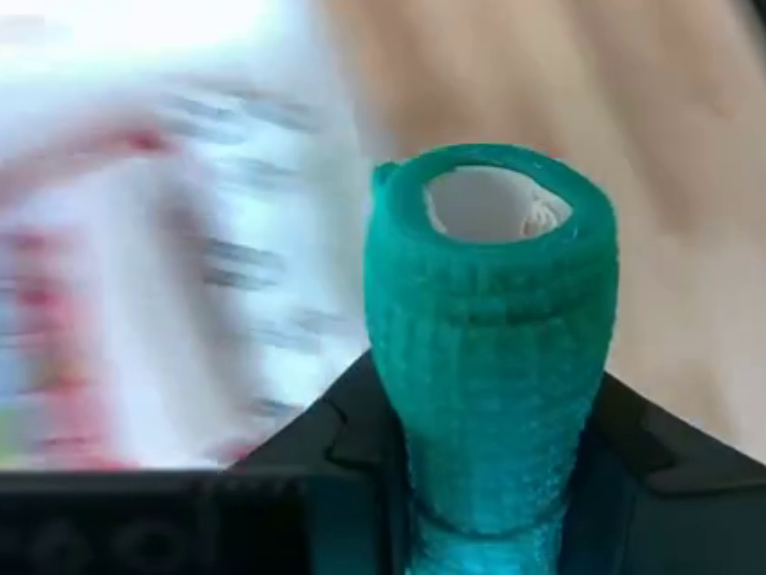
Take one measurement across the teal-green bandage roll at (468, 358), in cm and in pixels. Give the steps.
Real size ≈ 2.8 cm
Edge pixels: (374, 358), (605, 358)
Apparent size = 605 - 374 = 231 px
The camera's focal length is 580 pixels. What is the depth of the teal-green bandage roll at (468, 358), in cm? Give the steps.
Depth = focal length * real size / apparent size = 580 * 2.8 / 231 = 7.0 cm
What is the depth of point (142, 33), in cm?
28.8
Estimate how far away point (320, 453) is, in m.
0.06
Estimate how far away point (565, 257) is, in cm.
6.5
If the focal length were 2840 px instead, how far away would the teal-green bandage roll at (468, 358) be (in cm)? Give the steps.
Depth = focal length * real size / apparent size = 2840 * 2.8 / 231 = 34.4 cm
